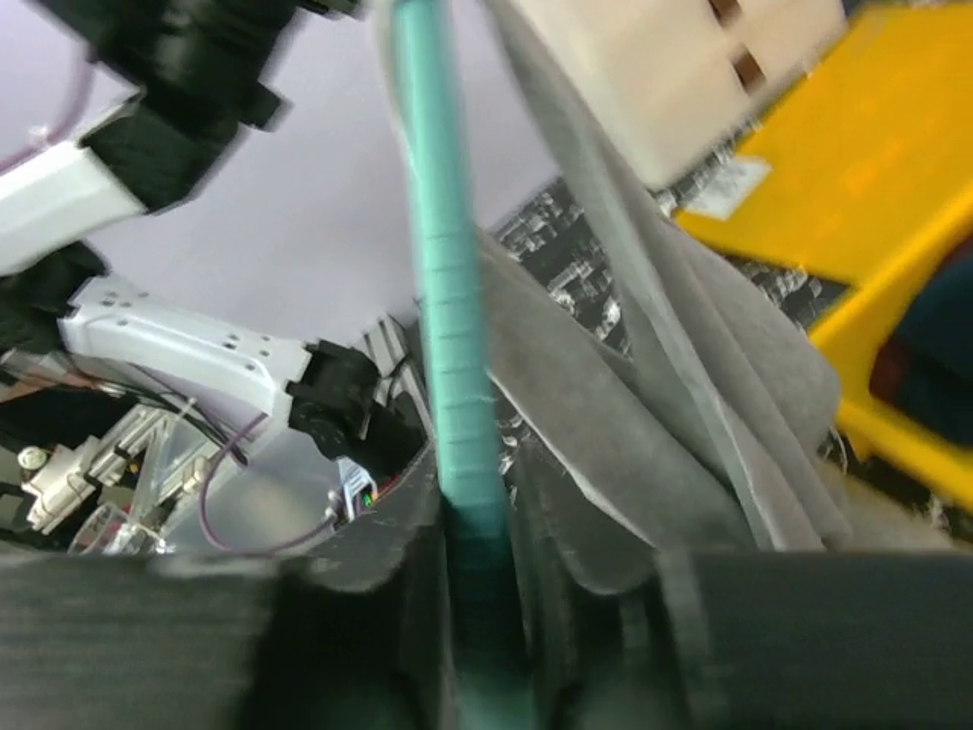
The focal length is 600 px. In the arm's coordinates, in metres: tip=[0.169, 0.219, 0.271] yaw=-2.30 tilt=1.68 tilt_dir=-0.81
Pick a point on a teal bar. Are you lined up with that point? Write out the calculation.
Teal bar: pixel (494, 698)
Where the gripper would land, going straight down: (797, 726)
Offset right in the picture ≈ 0.002 m
Offset up in the picture ≈ -0.059 m, ignoring height (the point only appears above the landing spot because of the viewpoint)
Picture right, in the arm's axes = (cos(yaw), sin(yaw)) = (cos(-2.30), sin(-2.30)) = (-0.666, -0.746)
Picture up, in the arm's axes = (-sin(yaw), cos(yaw)) = (0.746, -0.666)
Move = offset right * picture right + offset up * picture up = 0.002 * (-0.666, -0.746) + (-0.059) * (0.746, -0.666) = (-0.045, 0.038) m
Goal = tip + move = (0.169, 0.219) + (-0.045, 0.038) = (0.124, 0.257) m
Distance to move = sqrt((-0.045)^2 + 0.038^2) = 0.059 m
Lined up (within 0.02 m)? 0.059 >= 0.02, so no
